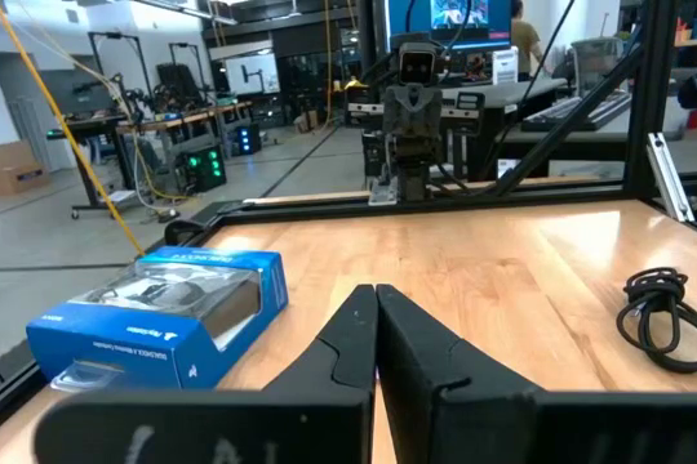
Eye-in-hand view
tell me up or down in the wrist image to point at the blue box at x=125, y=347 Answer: down
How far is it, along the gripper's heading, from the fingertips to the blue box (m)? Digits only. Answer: 0.187
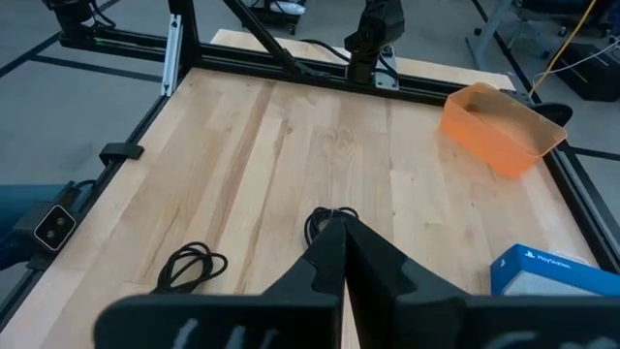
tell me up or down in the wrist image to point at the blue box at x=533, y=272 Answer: down
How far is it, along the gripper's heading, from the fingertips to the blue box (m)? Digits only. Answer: 0.197
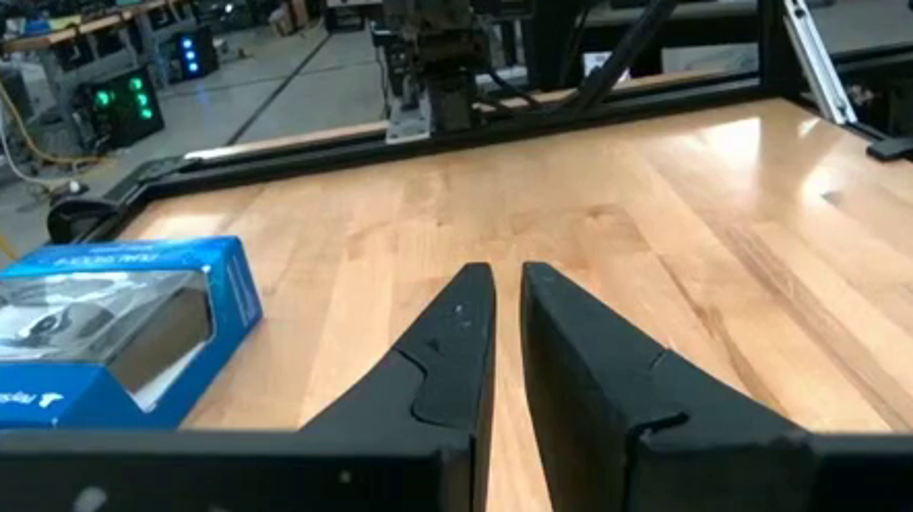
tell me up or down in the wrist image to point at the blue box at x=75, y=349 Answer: down
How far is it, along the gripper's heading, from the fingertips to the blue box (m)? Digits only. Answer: 0.205
